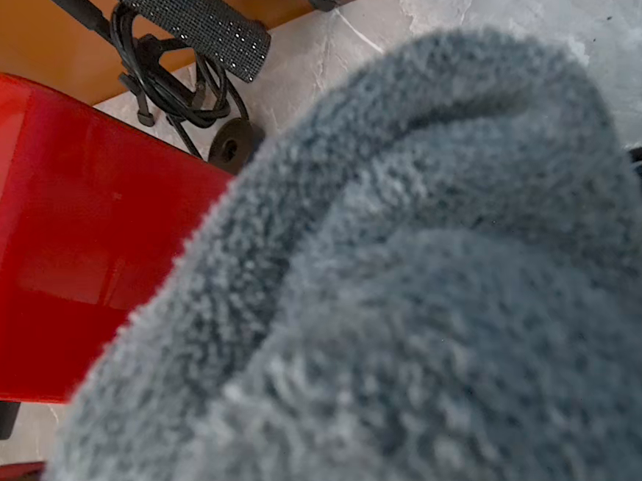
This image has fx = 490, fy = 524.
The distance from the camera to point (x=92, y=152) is 347 millimetres.
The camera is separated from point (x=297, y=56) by 477 millimetres.
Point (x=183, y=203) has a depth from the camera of 388 millimetres.
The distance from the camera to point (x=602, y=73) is 284 millimetres.
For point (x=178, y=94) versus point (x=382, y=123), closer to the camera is point (x=382, y=123).
